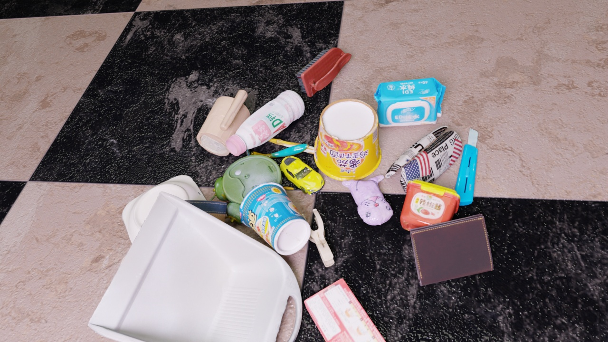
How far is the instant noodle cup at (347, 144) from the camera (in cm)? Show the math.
Edge pixels: (347, 98), (347, 180)
Real size ≈ 16.0 cm
Size in pixels = 180 - 98 = 82 px
Focal length ≈ 440 px
Distance from the camera = focal length * real size / size in pixels = 440 * 16.0 / 82 = 85.9 cm
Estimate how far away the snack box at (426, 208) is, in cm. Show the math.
Edge pixels: (402, 206), (459, 205)
Real size ≈ 9.8 cm
Size in pixels = sqrt((459 - 402)^2 + (206 - 205)^2) = 57 px
Distance from the camera = focal length * real size / size in pixels = 440 * 9.8 / 57 = 75.6 cm
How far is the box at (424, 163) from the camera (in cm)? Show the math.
Edge pixels: (399, 183), (458, 134)
Real size ≈ 14.5 cm
Size in pixels = sqrt((458 - 399)^2 + (183 - 134)^2) = 77 px
Distance from the camera = focal length * real size / size in pixels = 440 * 14.5 / 77 = 82.9 cm
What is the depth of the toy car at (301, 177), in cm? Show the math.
Edge pixels: (282, 160), (320, 189)
Real size ≈ 9.7 cm
Size in pixels = sqrt((320 - 282)^2 + (189 - 160)^2) = 48 px
Distance from the camera = focal length * real size / size in pixels = 440 * 9.7 / 48 = 88.9 cm
